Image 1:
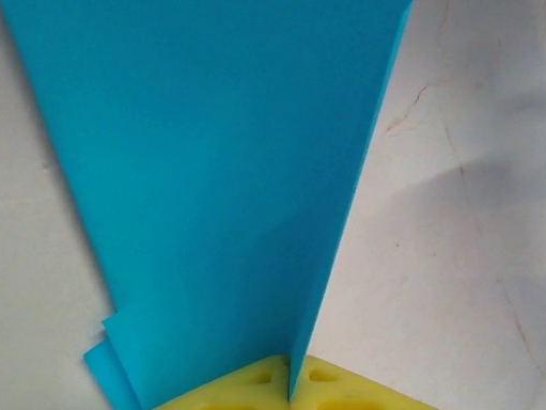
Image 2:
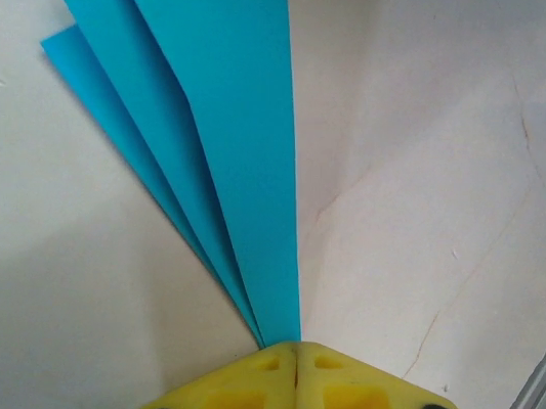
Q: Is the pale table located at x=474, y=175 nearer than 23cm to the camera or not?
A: yes
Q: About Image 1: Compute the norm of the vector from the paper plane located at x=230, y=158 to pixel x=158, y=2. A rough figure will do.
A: 4cm
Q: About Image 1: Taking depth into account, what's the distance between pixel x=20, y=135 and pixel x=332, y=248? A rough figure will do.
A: 7cm
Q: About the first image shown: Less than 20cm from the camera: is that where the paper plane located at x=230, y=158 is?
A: yes
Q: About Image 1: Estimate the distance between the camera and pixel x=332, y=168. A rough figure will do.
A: 10cm
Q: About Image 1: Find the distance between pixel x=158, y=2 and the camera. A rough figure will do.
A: 9cm
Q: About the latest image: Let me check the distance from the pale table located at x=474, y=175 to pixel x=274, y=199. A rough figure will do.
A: 8cm
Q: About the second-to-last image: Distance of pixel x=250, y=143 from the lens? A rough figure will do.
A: 9cm
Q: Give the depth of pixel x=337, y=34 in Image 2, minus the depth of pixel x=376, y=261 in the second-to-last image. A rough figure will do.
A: -3cm
